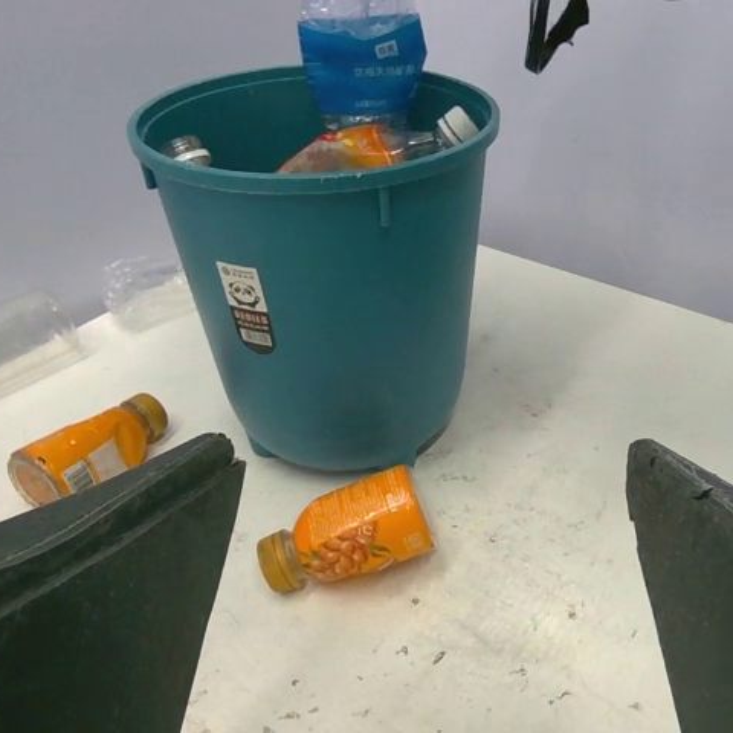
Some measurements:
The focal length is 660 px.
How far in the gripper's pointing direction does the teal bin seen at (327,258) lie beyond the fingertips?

I'd say 8.6 inches.

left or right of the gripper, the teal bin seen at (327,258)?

My answer: left.

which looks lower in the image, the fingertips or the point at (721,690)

The point at (721,690) is lower in the image.

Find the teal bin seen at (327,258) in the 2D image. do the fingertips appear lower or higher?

The fingertips are lower in the 2D image.

